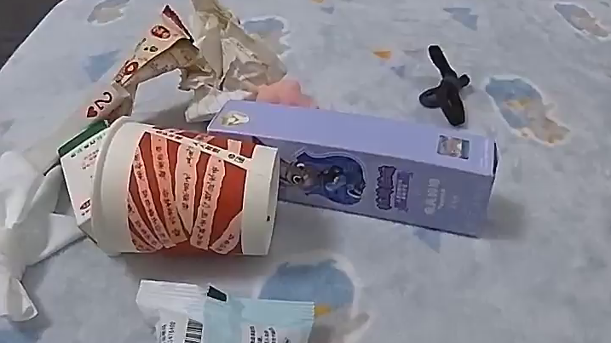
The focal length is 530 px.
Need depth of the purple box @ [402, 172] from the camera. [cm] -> Close to 24.8 centimeters.
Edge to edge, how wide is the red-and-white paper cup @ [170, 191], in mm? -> 58 millimeters, roughly.
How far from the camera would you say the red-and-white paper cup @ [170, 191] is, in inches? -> About 9.2 inches.
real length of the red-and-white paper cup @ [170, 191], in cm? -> About 8.5 centimeters.
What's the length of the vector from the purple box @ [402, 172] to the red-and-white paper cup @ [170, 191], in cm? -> Approximately 11.3 centimeters.
